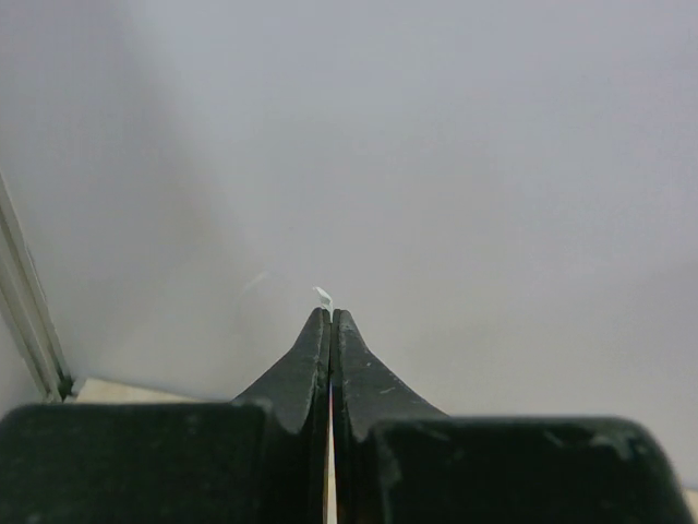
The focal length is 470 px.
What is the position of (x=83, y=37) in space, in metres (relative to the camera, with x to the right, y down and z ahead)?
(-0.191, -0.161, 0.328)

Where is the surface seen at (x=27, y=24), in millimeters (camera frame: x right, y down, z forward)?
(-229, -169, 324)

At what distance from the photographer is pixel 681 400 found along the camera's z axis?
573 mm

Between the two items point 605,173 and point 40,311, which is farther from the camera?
point 40,311

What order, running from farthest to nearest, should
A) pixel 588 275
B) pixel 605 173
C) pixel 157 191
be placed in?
pixel 588 275 → pixel 157 191 → pixel 605 173

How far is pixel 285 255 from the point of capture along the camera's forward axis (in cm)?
45.8

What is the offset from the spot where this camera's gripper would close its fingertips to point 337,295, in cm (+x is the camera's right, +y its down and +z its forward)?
(-0.7, 1.5, 34.1)

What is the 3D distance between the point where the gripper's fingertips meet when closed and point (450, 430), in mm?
117

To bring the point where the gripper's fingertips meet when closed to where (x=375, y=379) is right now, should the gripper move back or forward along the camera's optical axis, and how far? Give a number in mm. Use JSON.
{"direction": "back", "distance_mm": 58}

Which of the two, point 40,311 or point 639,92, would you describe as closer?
point 639,92

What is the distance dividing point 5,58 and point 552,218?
45.2 centimetres

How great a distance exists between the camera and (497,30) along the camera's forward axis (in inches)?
12.19

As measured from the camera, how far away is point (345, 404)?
0.079 m

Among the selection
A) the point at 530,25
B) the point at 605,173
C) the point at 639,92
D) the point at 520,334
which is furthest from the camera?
the point at 520,334

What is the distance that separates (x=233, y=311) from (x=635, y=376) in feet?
1.516

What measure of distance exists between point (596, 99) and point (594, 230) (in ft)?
0.402

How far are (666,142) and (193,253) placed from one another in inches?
16.26

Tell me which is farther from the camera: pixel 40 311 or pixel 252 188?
pixel 40 311

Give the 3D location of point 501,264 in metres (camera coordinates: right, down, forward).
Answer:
(0.142, 0.002, 0.446)

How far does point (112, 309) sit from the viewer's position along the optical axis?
0.532 metres

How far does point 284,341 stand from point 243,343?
50 mm

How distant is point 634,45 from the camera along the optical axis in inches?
12.22

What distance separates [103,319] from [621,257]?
552 millimetres

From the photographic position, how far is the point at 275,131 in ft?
1.212

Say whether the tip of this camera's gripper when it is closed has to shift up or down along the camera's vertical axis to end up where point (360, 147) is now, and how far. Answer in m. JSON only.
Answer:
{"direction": "up", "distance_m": 0.109}

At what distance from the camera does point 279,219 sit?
1.405 ft

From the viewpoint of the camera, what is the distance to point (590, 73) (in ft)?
1.063
